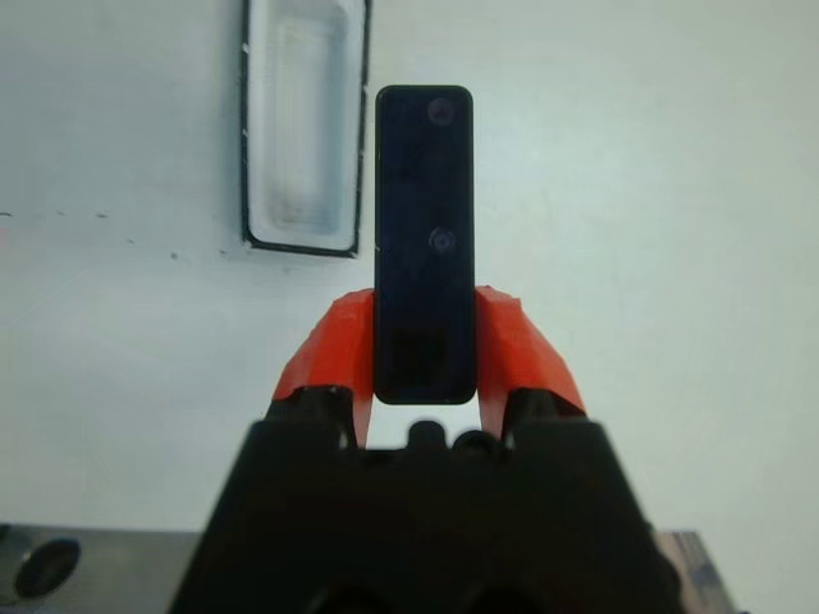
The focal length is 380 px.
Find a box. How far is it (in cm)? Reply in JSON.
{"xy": [305, 127], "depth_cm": 17.1}
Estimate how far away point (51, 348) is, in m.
0.17
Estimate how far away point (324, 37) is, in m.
0.16
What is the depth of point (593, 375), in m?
0.24
